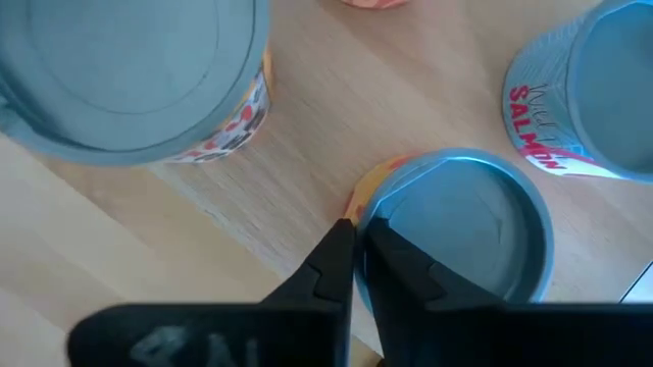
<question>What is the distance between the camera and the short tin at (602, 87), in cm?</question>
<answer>11.1</answer>
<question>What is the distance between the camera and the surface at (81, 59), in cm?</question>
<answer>6.8</answer>
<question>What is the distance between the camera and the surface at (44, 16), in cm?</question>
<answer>6.7</answer>
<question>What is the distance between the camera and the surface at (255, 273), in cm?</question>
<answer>27.7</answer>
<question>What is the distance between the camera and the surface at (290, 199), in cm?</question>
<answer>13.1</answer>
